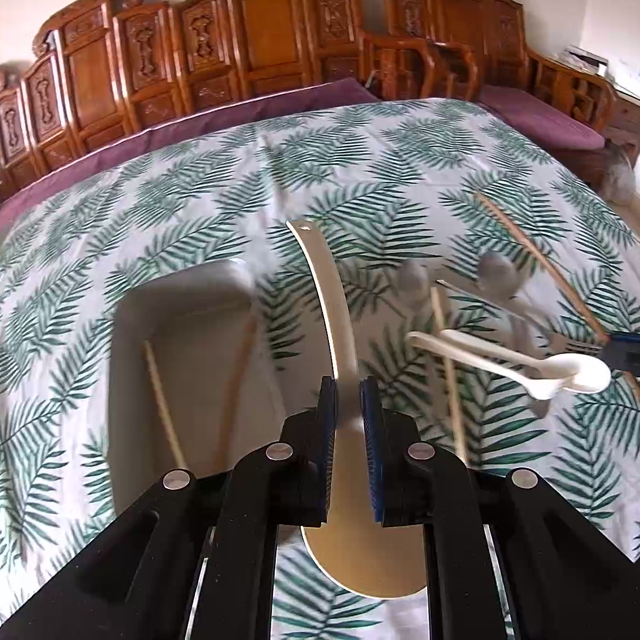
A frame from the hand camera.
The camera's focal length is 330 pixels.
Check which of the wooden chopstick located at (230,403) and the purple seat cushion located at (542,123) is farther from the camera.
purple seat cushion
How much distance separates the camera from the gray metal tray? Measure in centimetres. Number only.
27.3
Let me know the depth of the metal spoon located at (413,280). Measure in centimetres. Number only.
30.5
